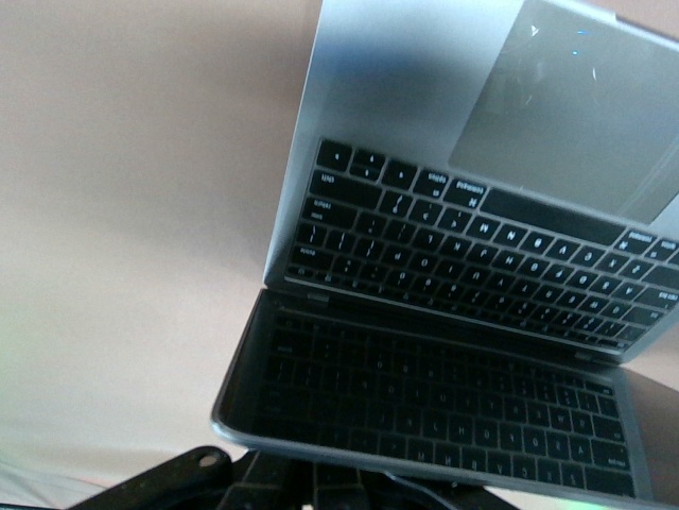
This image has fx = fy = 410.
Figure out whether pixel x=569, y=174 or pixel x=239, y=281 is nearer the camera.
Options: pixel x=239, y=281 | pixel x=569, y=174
pixel x=569, y=174
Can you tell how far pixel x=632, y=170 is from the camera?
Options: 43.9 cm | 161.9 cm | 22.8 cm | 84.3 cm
22.8 cm
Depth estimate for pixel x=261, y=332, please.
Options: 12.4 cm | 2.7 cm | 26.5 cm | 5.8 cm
26.5 cm
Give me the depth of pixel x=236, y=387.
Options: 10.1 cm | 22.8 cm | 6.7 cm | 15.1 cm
22.8 cm
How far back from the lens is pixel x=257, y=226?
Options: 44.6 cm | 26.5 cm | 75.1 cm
26.5 cm
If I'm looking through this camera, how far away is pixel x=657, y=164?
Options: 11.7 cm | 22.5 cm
22.5 cm
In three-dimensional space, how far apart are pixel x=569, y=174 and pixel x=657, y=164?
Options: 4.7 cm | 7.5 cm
4.7 cm
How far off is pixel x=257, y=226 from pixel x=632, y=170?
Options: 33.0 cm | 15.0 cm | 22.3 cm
22.3 cm
